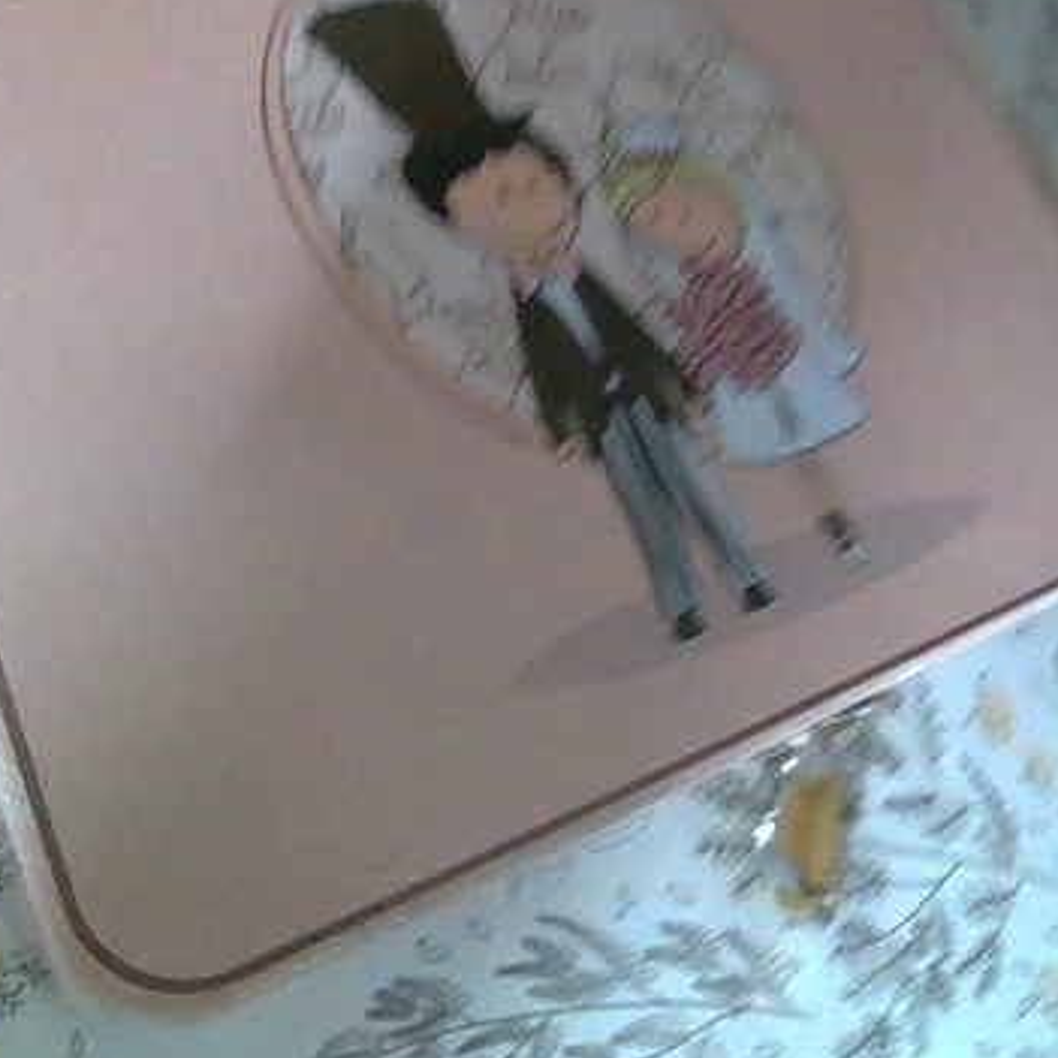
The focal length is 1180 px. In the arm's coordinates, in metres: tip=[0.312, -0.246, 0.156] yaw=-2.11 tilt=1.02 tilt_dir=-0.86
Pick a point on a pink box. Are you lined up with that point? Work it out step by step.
Pink box: at (324, 348)
Where the gripper would land if lowered straight down: (343, 962)
Offset right in the picture ~ -0.011 m
Offset up in the picture ~ 0.082 m
Picture right, in the arm's axes = (cos(yaw), sin(yaw)) = (cos(-2.11), sin(-2.11)) = (-0.513, -0.858)
Picture up, in the arm's axes = (-sin(yaw), cos(yaw)) = (0.858, -0.513)
Move = offset right * picture right + offset up * picture up = -0.011 * (-0.513, -0.858) + 0.082 * (0.858, -0.513) = (0.076, -0.033) m
Goal = tip + move = (0.312, -0.246) + (0.076, -0.033) = (0.388, -0.279) m
Length of the move = sqrt(0.076**2 + (-0.033)**2) = 0.083 m
Lined up (within 0.02 m)? 0.083 >= 0.02, so no
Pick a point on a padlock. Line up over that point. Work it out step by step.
Padlock: at (806, 830)
Where the gripper would land if lowered straight down: (343, 962)
Offset right in the picture ~ 0.136 m
Offset up in the picture ~ 0.040 m
Picture right, in the arm's axes = (cos(yaw), sin(yaw)) = (cos(-2.11), sin(-2.11)) = (-0.513, -0.858)
Picture up, in the arm's axes = (-sin(yaw), cos(yaw)) = (0.858, -0.513)
Move = offset right * picture right + offset up * picture up = 0.136 * (-0.513, -0.858) + 0.040 * (0.858, -0.513) = (-0.035, -0.137) m
Goal = tip + move = (0.312, -0.246) + (-0.035, -0.137) = (0.277, -0.383) m
Length of the move = sqrt((-0.035)**2 + (-0.137)**2) = 0.141 m
Lined up before moving (within 0.02 m)? 0.141 >= 0.02, so no
